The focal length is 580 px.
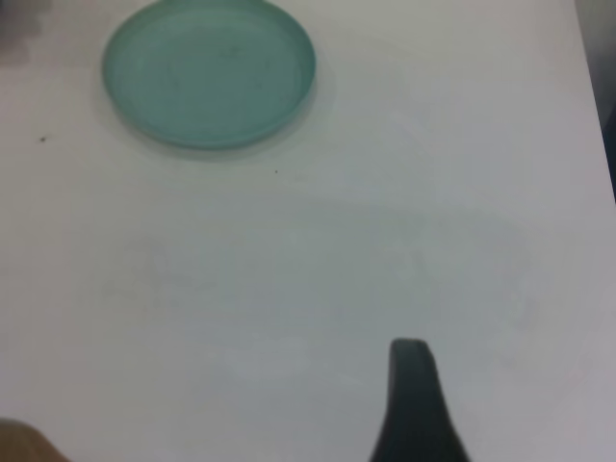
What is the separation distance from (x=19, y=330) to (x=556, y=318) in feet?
1.360

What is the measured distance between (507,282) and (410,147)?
0.505 feet

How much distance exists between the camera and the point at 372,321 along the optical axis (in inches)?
18.09

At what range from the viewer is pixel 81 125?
54.7 cm

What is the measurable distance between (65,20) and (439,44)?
0.391 m

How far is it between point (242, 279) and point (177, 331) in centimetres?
6.5

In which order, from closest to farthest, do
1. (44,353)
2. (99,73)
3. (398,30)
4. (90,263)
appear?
(44,353)
(90,263)
(99,73)
(398,30)

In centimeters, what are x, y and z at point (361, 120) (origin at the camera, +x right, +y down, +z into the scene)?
(5.6, -11.1, 56.4)

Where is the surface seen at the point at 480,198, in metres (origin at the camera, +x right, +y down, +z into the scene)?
(0.158, -0.033, 0.523)

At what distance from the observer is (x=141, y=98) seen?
21.90 inches

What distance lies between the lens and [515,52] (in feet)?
2.035

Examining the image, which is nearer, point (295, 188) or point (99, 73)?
point (295, 188)

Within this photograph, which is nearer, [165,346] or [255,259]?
[165,346]

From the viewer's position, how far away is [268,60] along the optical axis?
58.7cm

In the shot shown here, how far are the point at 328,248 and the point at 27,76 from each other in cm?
34.3

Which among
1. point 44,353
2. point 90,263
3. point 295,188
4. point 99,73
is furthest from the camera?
point 99,73

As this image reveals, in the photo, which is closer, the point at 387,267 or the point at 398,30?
the point at 387,267

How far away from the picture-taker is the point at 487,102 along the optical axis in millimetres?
583

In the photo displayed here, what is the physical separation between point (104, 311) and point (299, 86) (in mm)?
279

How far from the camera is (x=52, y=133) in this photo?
21.28 inches

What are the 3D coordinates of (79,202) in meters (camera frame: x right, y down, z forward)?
(-0.191, -0.029, 0.504)

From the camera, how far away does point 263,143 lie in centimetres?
54.5

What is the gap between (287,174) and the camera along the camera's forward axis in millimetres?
528
